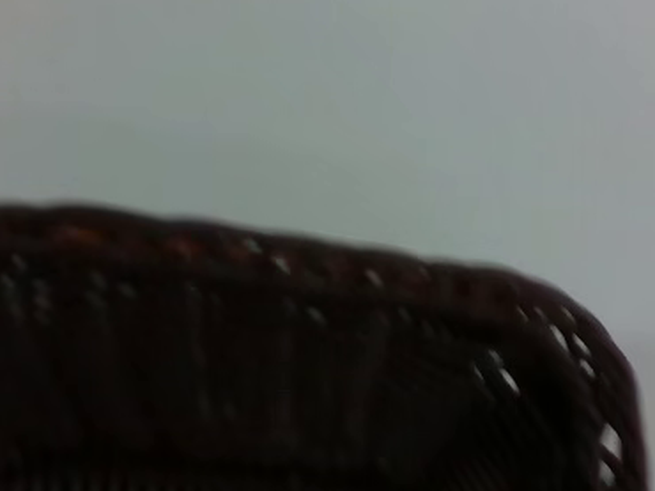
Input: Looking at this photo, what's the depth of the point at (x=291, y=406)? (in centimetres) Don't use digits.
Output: thirty-five centimetres
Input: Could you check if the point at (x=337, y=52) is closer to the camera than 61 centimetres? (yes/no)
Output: yes
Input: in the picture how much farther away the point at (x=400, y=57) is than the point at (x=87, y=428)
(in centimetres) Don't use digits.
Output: nine centimetres
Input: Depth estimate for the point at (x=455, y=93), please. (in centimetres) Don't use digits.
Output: forty-five centimetres
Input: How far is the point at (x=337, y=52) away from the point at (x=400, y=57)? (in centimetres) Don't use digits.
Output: three centimetres
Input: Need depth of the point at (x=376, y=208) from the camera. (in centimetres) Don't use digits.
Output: forty-two centimetres
